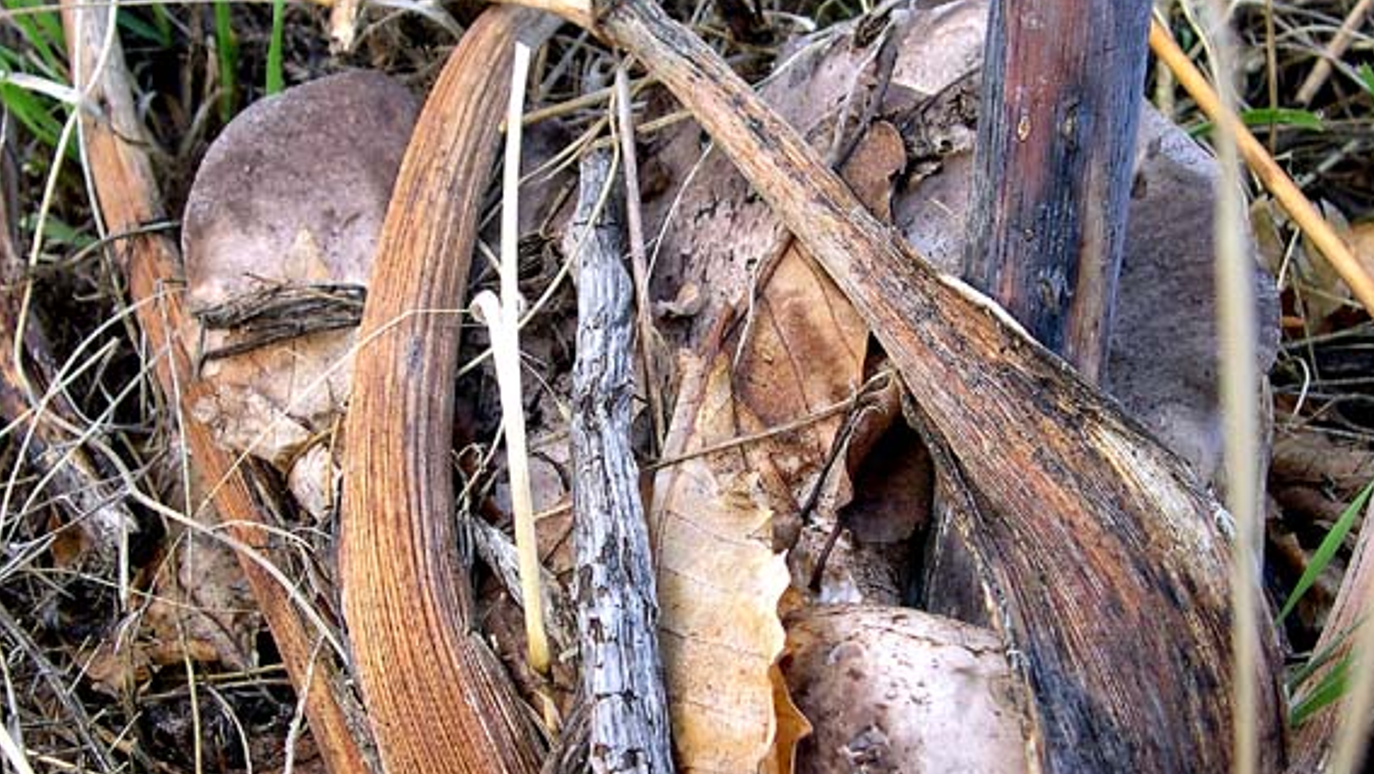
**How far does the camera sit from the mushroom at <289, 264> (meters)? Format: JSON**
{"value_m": 0.334}

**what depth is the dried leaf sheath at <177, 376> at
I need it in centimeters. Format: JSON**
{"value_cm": 34.1}

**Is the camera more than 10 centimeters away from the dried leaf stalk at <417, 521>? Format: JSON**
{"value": true}

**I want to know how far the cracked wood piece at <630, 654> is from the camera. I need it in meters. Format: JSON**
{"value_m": 0.270}

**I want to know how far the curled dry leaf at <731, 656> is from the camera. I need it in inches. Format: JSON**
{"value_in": 10.6}

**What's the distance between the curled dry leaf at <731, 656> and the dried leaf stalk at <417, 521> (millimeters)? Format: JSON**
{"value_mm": 59}

